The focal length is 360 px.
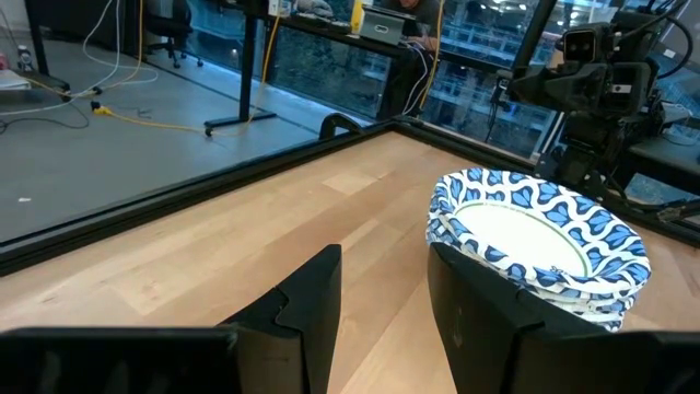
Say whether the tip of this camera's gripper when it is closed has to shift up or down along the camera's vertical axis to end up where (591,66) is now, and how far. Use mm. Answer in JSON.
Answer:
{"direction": "up", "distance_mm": 199}

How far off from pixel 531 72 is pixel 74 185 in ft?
6.381

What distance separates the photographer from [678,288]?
0.447 m

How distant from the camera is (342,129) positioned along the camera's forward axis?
0.679m

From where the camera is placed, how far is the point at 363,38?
1833 mm

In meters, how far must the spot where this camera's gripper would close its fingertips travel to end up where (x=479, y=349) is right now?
0.043

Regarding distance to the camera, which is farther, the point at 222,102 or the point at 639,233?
the point at 222,102

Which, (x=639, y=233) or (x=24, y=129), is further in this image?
(x=24, y=129)

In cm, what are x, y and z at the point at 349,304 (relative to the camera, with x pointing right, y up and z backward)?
(-0.3, -8.9, -30.2)

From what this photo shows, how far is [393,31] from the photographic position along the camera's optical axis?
1.760m

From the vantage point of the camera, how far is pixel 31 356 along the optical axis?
0.115 feet

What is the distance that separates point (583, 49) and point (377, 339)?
486mm

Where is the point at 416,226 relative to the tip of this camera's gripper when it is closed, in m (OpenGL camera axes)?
(0.069, -0.014, -0.335)

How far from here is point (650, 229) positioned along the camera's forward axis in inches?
23.49

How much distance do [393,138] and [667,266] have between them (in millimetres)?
489

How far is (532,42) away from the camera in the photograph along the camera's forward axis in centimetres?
99.1

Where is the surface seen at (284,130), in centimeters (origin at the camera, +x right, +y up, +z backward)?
(-54.9, 55.6, -284.6)

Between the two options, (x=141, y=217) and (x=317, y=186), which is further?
(x=317, y=186)

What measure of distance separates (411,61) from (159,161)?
4.983 feet

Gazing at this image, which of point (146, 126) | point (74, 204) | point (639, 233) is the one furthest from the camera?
point (146, 126)

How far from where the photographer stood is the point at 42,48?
245.6 cm

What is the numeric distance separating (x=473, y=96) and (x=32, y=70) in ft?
10.652

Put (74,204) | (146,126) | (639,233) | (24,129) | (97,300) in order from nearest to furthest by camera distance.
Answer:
(97,300)
(639,233)
(74,204)
(24,129)
(146,126)

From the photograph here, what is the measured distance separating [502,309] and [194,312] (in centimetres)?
25.1

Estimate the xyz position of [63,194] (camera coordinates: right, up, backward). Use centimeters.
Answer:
(-130.7, 2.6, -158.1)

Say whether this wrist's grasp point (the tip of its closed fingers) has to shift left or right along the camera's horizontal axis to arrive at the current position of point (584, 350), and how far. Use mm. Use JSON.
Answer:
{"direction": "right", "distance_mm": 18}

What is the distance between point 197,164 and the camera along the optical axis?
206.5 cm
